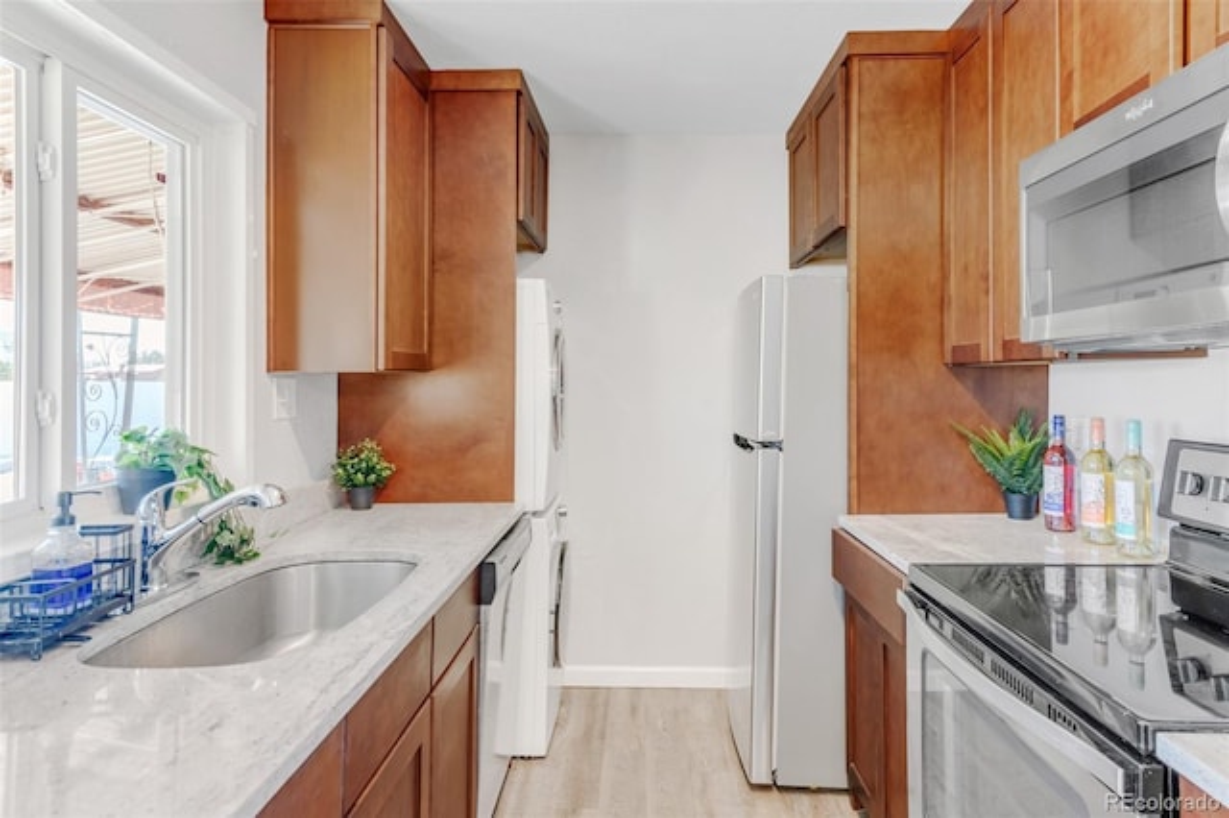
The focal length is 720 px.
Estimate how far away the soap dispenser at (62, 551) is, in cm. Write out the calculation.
Edge pixels: (62, 491), (62, 613)
True span ≈ 20.3 cm
Span in the image = 613 − 491 = 122 px
Distance from the camera = focal length × true span / span in the image = 720 × 20.3 / 122 = 119.8 cm
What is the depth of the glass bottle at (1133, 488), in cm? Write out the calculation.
Edge pixels: (1134, 419), (1133, 557)
True span ≈ 33.4 cm
Span in the image = √((1134 − 1133)² + (557 − 419)²) = 138 px
Distance from the camera = focal length × true span / span in the image = 720 × 33.4 / 138 = 174.3 cm
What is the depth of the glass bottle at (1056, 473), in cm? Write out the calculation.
Edge pixels: (1058, 414), (1058, 532)
True span ≈ 32.2 cm
Span in the image = 532 − 414 = 118 px
Distance from the camera = focal length × true span / span in the image = 720 × 32.2 / 118 = 196.5 cm
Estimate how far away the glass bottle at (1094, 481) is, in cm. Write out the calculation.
Edge pixels: (1096, 417), (1095, 543)
True span ≈ 32.4 cm
Span in the image = √((1096 − 1095)² + (543 − 417)²) = 126 px
Distance from the camera = focal length × true span / span in the image = 720 × 32.4 / 126 = 185.1 cm
